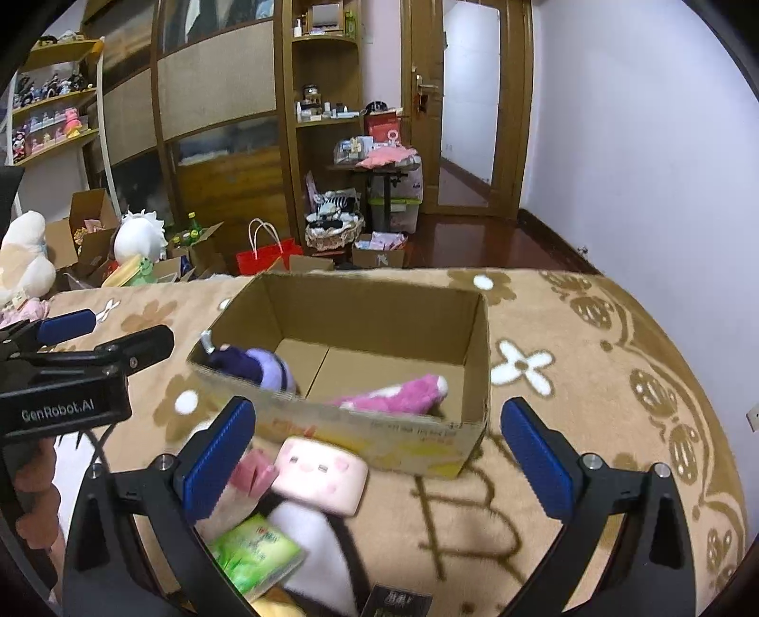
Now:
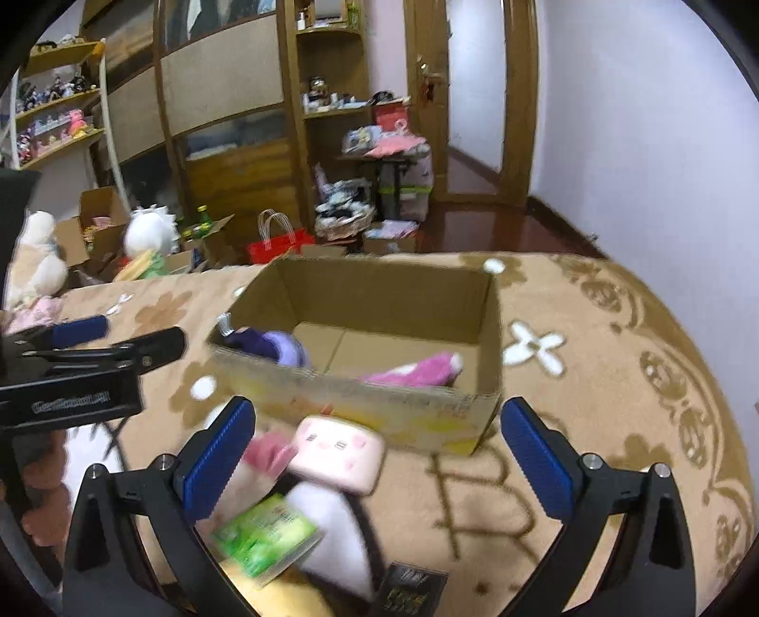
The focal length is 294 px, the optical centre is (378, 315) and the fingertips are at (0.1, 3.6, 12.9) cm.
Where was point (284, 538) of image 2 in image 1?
[268, 558]
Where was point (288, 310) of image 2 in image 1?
[273, 325]
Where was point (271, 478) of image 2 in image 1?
[253, 498]
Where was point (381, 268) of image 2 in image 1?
[367, 286]
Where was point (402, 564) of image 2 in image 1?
[386, 585]
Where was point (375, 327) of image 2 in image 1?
[360, 346]
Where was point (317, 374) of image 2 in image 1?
[299, 398]
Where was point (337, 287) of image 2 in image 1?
[323, 303]
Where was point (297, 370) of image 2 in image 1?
[278, 393]
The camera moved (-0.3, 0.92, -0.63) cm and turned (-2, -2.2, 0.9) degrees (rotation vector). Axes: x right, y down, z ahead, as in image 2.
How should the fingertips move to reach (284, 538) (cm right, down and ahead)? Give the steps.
Same point in image 1: (268, 558)
Lens distortion: too large to triangulate
Depth by eye ≈ 16.5 cm
Right of the camera ≈ -7.1 cm
Down from the camera ≈ 16.9 cm
Offset = (right, down, depth) - fingertips = (-7.1, 16.9, 16.5) - (0.1, 3.6, 12.9) = (-7.2, 13.3, 3.6) cm
Between the fingers? no
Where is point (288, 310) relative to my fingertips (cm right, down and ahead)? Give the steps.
Same point in image 1: (273, 325)
Lens distortion: small
With the camera's turn undone = (273, 325) rotated by (2, 2.2, -0.9) degrees = (286, 316)
Shift in y = 316 - 310 = 6 px, too small to triangulate
Depth by eye ≈ 36.2 cm
Right of the camera ≈ -11.5 cm
Down from the camera ≈ -0.6 cm
Offset = (right, down, depth) - fingertips = (-11.5, -0.6, 36.2) - (0.1, 3.6, 12.9) = (-11.6, -4.2, 23.3) cm
Between the fingers? no
